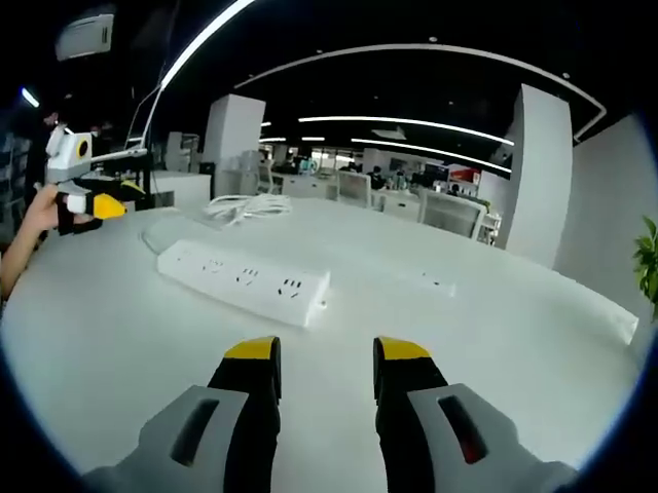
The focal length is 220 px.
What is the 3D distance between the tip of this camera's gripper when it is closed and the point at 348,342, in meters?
0.06

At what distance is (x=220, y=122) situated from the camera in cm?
381.1

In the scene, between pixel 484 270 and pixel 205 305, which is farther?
pixel 484 270

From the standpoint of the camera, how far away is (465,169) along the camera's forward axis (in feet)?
14.07

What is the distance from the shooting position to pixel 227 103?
3655 millimetres

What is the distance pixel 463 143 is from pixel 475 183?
3.368 feet

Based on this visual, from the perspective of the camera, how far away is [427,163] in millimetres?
4483

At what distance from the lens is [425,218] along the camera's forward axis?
136.8 centimetres

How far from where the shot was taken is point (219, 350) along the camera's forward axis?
0.14 m

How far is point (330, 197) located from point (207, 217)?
230.4 cm

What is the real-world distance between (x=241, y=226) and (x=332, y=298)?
0.30 m

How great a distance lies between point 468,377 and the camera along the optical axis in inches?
5.23

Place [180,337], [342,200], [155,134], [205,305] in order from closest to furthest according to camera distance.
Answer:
[180,337] → [205,305] → [342,200] → [155,134]

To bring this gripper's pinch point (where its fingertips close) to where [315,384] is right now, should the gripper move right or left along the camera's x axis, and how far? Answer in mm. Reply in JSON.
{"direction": "left", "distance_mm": 20}

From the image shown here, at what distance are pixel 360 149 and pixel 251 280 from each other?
5.28m

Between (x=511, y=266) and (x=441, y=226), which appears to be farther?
(x=441, y=226)

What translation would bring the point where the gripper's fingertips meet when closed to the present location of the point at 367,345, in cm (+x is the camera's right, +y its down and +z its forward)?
(2.4, 3.2, 4.5)

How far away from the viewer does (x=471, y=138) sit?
3975 millimetres

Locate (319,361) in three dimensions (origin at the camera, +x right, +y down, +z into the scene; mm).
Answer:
(-6, 89, 151)

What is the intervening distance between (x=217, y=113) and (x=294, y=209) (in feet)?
16.08

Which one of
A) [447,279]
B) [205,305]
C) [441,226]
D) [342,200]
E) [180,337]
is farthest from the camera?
[342,200]

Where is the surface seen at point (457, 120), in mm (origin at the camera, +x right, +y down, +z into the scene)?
(2627, -2533, 3304)

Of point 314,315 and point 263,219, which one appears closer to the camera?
point 314,315

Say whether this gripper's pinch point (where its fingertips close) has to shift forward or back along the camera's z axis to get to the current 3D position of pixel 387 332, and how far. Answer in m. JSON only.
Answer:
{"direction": "forward", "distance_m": 0.065}

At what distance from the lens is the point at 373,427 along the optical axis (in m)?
0.10

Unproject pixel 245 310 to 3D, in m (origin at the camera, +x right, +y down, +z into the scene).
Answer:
(-0.079, 0.063, 0.194)

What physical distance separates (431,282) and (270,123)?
6.04 meters
